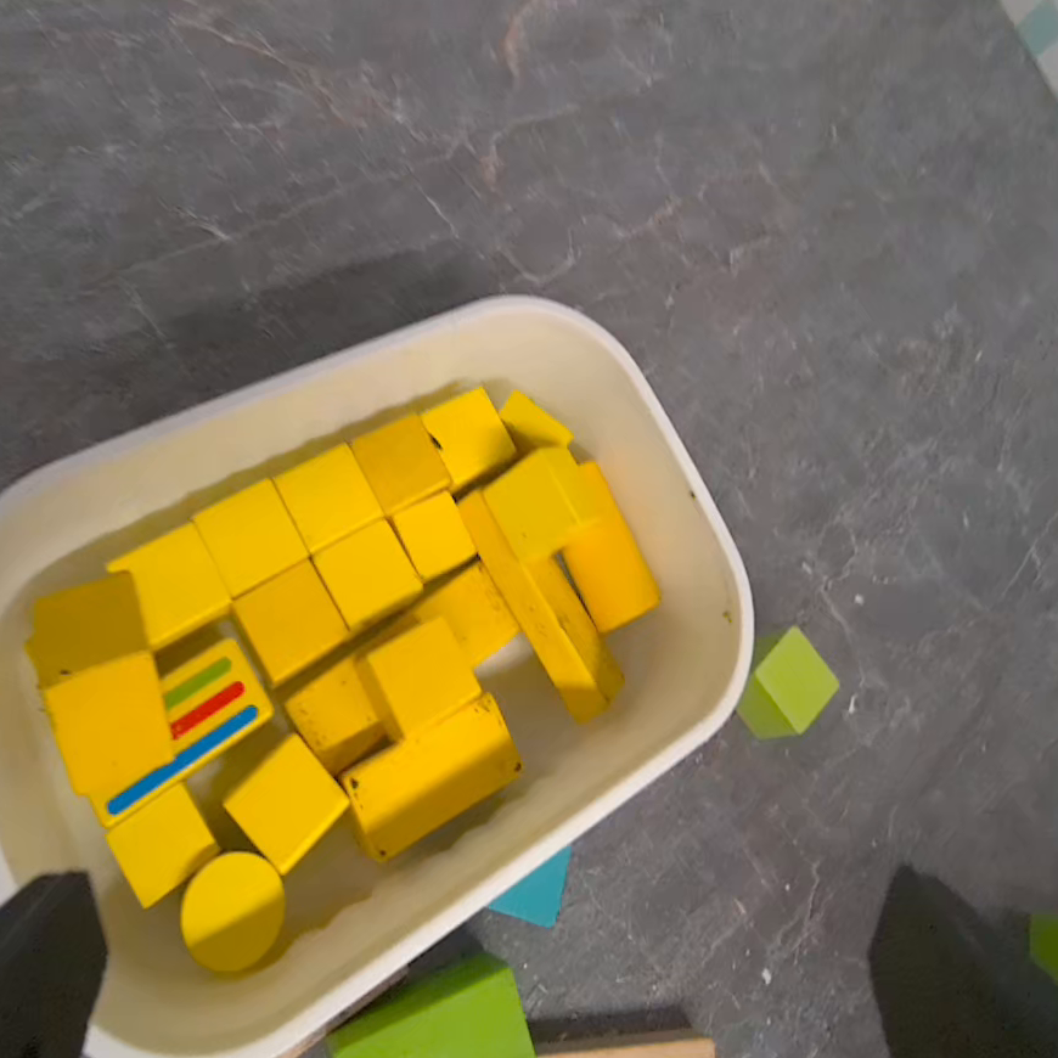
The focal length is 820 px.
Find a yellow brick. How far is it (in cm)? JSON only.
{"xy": [254, 544], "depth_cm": 28.0}
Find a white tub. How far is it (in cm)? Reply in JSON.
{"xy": [181, 1025], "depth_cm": 21.6}
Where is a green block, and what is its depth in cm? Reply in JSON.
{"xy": [440, 1046], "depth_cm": 25.1}
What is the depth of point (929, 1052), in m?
0.086
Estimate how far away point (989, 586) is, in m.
0.410
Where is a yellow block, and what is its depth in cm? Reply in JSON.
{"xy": [457, 763], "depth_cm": 27.7}
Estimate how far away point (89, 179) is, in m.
0.338
